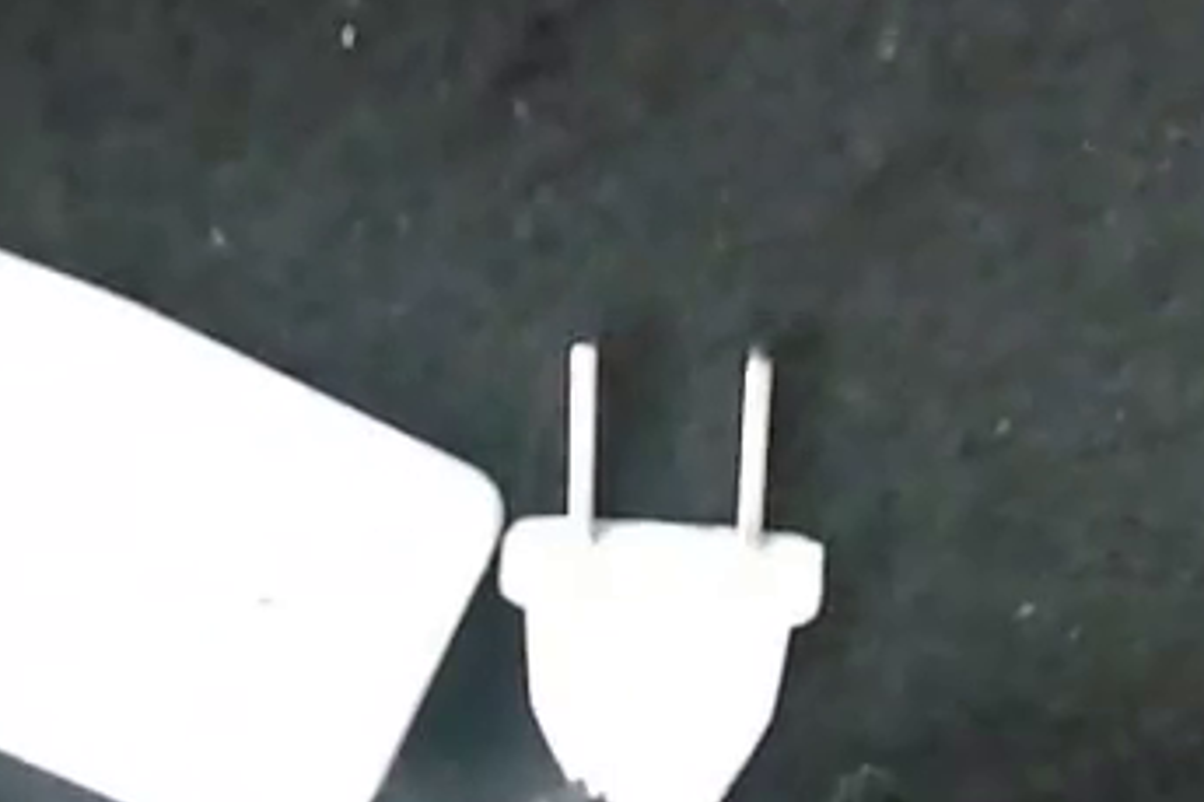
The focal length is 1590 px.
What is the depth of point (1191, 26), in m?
0.11
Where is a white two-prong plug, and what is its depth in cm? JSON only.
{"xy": [663, 625], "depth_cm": 11.3}
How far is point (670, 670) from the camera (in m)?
0.11
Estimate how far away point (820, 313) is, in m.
0.12
